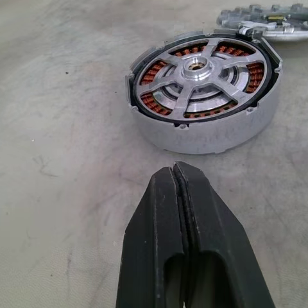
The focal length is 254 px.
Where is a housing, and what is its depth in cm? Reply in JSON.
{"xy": [205, 131], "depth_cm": 13.5}
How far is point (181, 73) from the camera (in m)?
0.164
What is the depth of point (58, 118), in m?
0.216
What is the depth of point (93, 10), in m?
0.343
